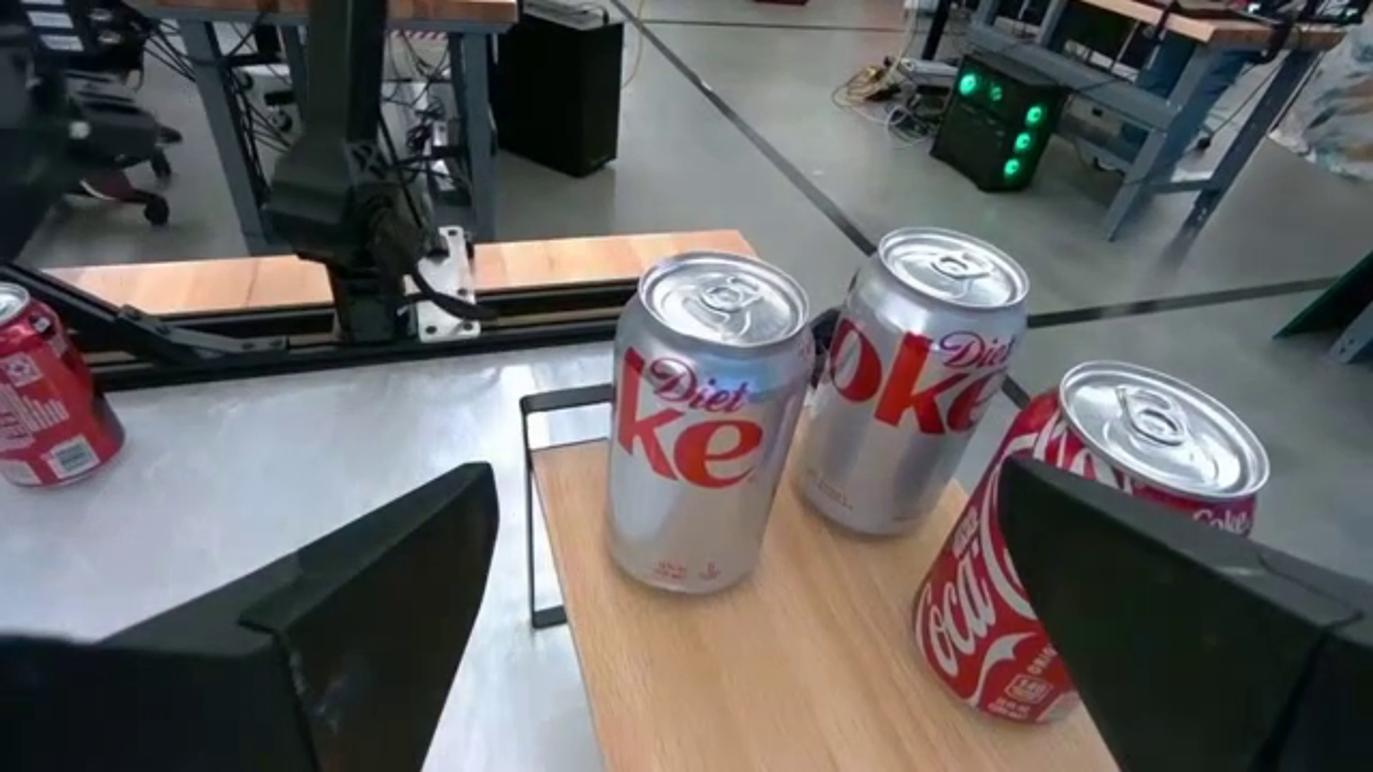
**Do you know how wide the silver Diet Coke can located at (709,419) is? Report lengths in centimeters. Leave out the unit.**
5.8

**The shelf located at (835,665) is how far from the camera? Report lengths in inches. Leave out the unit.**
10.3

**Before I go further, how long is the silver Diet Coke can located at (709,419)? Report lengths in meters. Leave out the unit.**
0.129

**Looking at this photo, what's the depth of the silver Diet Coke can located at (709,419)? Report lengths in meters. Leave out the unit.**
0.209

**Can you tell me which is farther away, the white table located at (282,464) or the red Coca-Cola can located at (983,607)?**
white table

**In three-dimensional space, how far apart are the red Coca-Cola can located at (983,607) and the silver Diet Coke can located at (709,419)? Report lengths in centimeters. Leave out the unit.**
11.1

